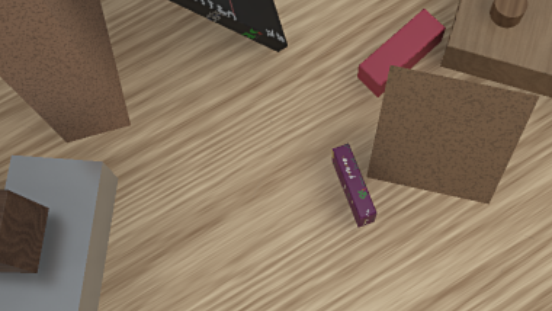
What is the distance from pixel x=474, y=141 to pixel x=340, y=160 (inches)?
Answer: approx. 3.4 inches
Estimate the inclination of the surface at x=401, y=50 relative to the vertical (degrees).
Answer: approx. 90°
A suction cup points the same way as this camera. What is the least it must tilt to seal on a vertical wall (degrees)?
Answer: approx. 71°
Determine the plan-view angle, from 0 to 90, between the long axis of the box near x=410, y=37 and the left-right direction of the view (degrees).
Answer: approx. 42°
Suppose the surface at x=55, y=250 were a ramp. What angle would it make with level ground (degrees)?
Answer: approx. 0°
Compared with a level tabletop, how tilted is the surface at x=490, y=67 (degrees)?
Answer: approx. 90°
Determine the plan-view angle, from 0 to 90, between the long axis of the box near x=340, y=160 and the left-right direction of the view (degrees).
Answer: approx. 71°
